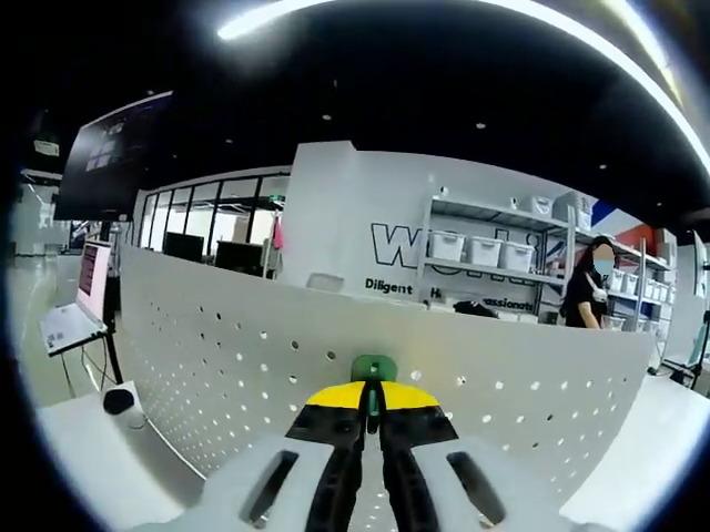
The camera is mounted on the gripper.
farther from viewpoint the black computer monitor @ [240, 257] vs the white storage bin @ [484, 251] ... the black computer monitor
